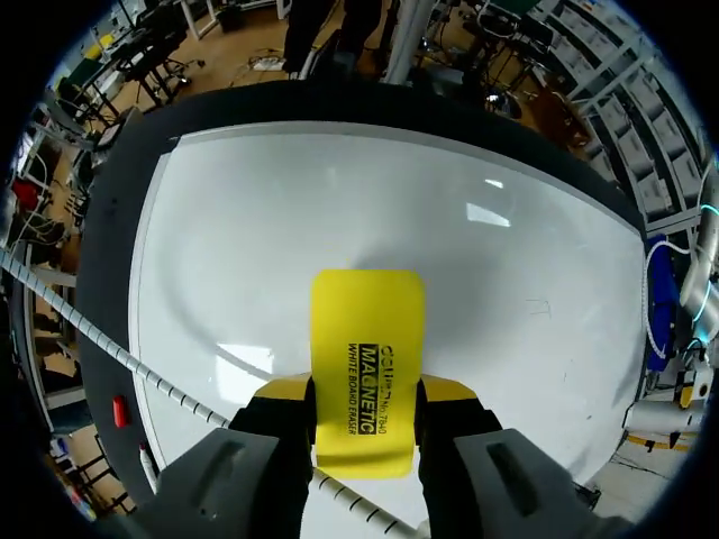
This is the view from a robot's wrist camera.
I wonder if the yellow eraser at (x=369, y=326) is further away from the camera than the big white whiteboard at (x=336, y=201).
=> no
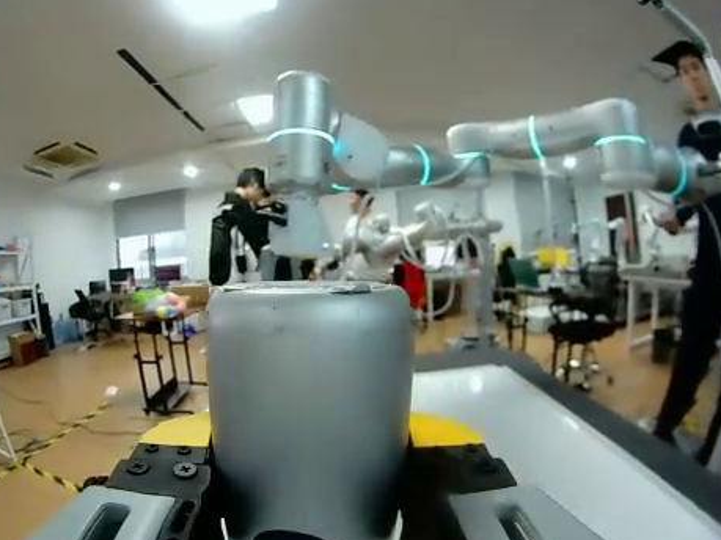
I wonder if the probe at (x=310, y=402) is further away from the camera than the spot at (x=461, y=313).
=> no
